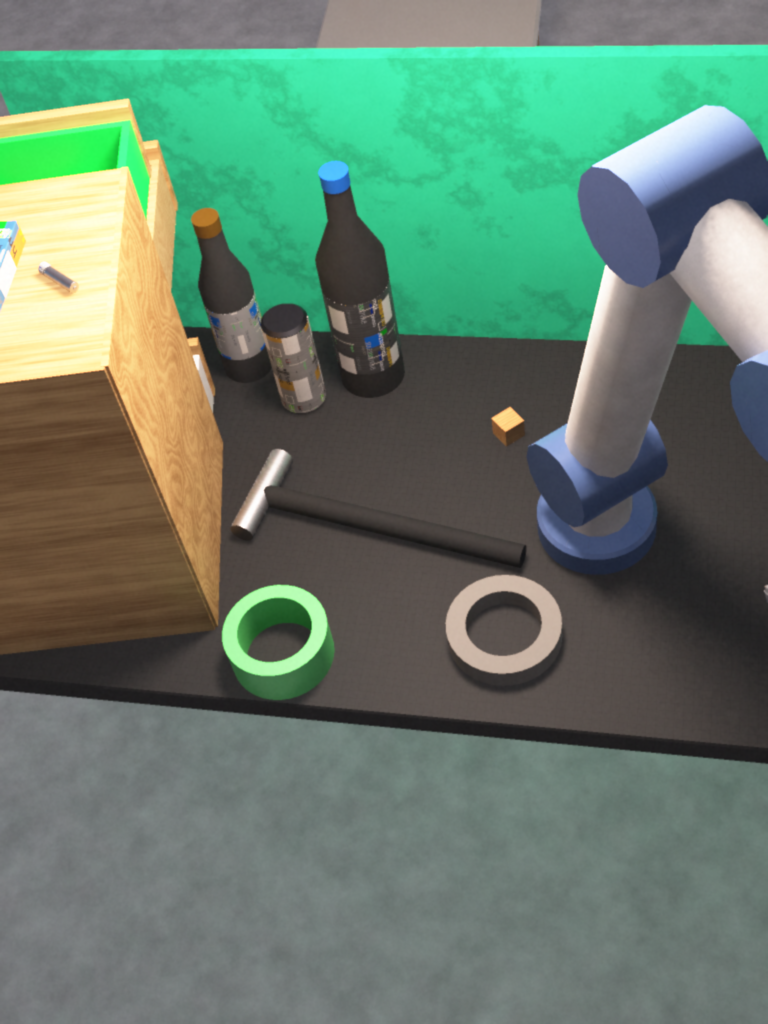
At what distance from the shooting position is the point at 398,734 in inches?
89.08

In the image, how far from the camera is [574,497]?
1.293 metres

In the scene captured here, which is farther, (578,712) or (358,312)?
(358,312)

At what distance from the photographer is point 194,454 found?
4.576ft

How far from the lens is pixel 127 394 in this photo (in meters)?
1.146

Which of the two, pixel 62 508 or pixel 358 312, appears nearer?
pixel 62 508

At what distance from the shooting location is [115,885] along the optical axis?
7.101 feet

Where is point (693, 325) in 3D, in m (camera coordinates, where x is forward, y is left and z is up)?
(1.847, -0.423, 0.255)

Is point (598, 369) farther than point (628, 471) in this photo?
No

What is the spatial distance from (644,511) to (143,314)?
541 millimetres

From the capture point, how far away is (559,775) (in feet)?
7.157

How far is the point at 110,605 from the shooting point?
53.62 inches

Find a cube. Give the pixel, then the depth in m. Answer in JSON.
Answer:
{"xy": [508, 426], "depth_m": 1.490}

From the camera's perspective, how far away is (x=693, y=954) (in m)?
1.984

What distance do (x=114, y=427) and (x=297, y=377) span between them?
15.83 inches

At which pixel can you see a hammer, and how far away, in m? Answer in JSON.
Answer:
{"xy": [361, 518], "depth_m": 1.442}

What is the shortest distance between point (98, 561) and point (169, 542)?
0.249 ft

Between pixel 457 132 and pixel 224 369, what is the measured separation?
408 millimetres

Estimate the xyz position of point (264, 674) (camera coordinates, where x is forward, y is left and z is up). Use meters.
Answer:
(1.311, 0.116, -0.158)
